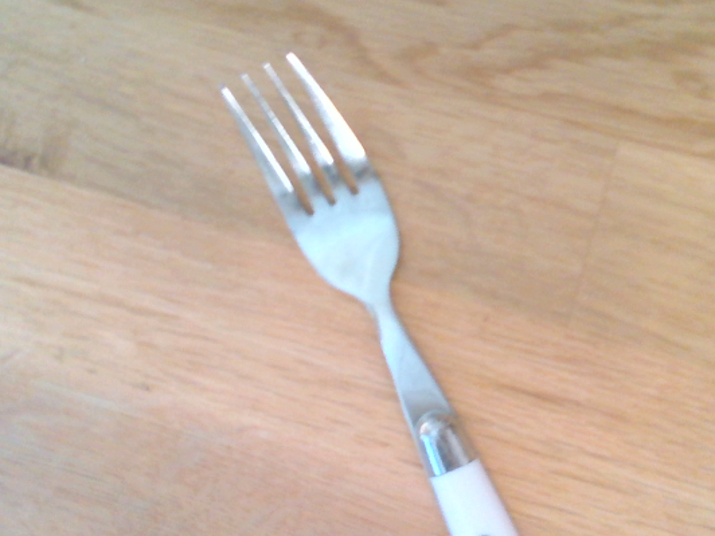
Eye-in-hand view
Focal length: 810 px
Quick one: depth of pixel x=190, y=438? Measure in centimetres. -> It's about 22.1 centimetres away.
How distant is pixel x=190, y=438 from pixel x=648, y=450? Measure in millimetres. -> Roughly 118 millimetres.
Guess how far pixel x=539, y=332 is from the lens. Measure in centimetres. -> Close to 20.5 centimetres.
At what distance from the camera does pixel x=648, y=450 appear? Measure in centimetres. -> That's 20.0 centimetres.
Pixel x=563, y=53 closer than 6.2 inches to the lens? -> no
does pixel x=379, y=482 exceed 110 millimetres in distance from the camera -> yes
